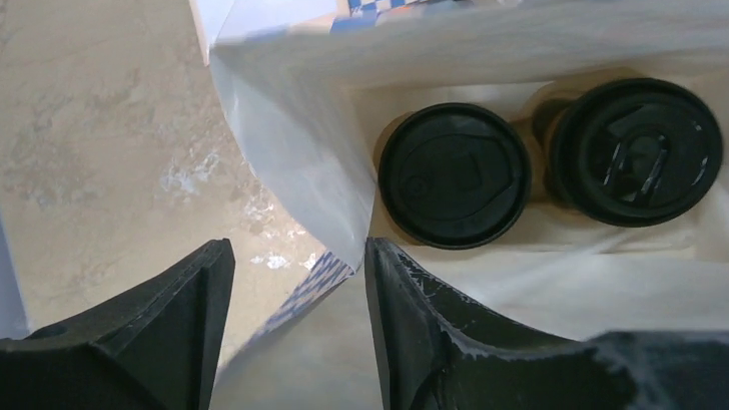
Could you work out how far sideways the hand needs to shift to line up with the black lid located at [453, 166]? 8.3 centimeters right
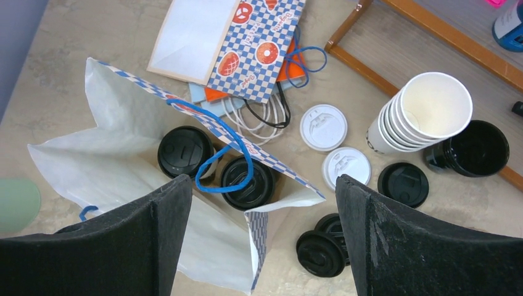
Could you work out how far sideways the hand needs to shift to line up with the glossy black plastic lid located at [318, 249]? 8.9 centimeters right
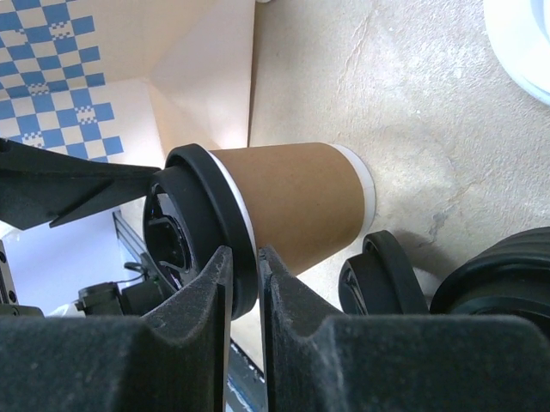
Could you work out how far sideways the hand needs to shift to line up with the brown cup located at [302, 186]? 2.6 centimeters right
